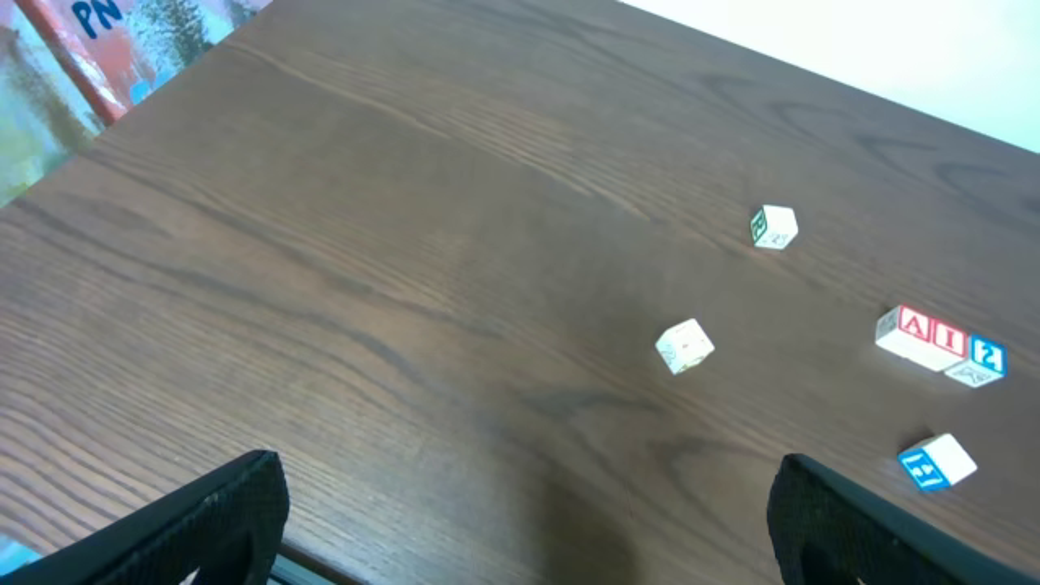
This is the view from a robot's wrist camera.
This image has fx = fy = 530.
An arrow in the image starts at the block at column 936, row 462 and ends at the white cube at column 684, row 346. Ignoring vertical movement, which way does it point, right or left? -> left
An arm moving in from the image's right side grabs the first object it reaches horizontally. Which is it, the block at column 936, row 462 or the white cube at column 684, row 346? -> the block
